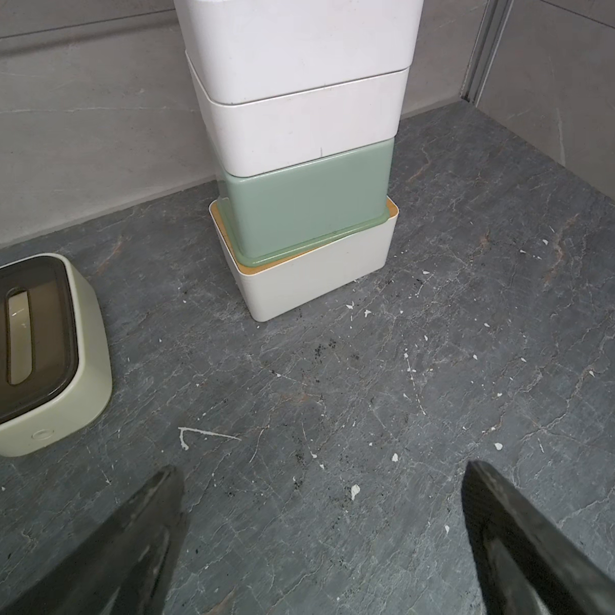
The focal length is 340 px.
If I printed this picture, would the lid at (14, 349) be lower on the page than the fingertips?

no

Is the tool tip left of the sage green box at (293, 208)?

no

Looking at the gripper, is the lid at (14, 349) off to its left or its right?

left

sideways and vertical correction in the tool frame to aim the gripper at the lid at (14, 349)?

left 319 mm, down 118 mm

